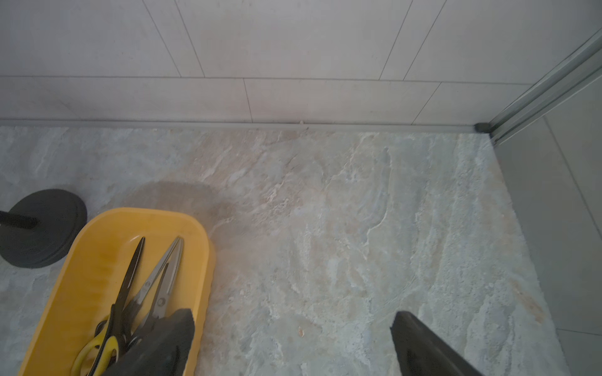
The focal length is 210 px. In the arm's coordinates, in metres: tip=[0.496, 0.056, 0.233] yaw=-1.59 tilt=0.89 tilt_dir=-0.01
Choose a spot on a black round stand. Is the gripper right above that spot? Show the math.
Black round stand: at (42, 223)
Where the gripper would land: (294, 308)
Error right in the picture ≈ -0.376 m
Error up in the picture ≈ 0.106 m
Picture right, in the arm's axes = (cos(yaw), sin(yaw)) = (cos(-1.59), sin(-1.59)) = (-0.019, -1.000)
Picture up, in the arm's axes = (-sin(yaw), cos(yaw)) = (1.000, -0.019)
Move = error right × picture right + error up × picture up = -0.376 × (-0.019, -1.000) + 0.106 × (1.000, -0.019) = (0.113, 0.374) m
New position = tip + move = (0.496, 0.056) + (0.113, 0.374) = (0.609, 0.430) m
Distance to move = √(0.113² + 0.374²) = 0.391 m
Lined up (within 0.02 m)? 0.391 ≥ 0.02, so no
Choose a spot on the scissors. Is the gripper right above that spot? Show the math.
Scissors: at (128, 314)
Where the gripper would land: (294, 308)
Error right in the picture ≈ -0.224 m
Error up in the picture ≈ -0.007 m
Picture right, in the arm's axes = (cos(yaw), sin(yaw)) = (cos(-1.59), sin(-1.59)) = (-0.019, -1.000)
Picture up, in the arm's axes = (-sin(yaw), cos(yaw)) = (1.000, -0.019)
Move = error right × picture right + error up × picture up = -0.224 × (-0.019, -1.000) + (-0.007) × (1.000, -0.019) = (-0.003, 0.224) m
New position = tip + move = (0.496, 0.056) + (-0.003, 0.224) = (0.493, 0.280) m
Distance to move = √((-0.003)² + 0.224²) = 0.224 m
Lined up (within 0.02 m)? 0.224 ≥ 0.02, so no
